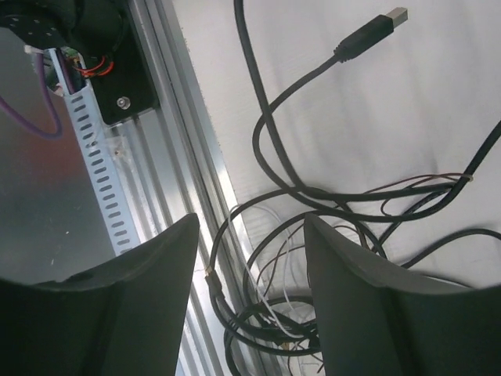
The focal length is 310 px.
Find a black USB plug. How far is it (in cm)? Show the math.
Position in the image: (381, 27)
Edge pixels: (365, 24), (377, 42)
Span in the image = √((377 − 365)² + (42 − 24)²) = 22 px
True span ≈ 1.5 cm
Depth = focal length × true span / span in the image = 310 × 1.5 / 22 = 21.1 cm
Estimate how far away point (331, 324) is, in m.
0.100
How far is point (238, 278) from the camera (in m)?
0.337
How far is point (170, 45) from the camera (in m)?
0.327
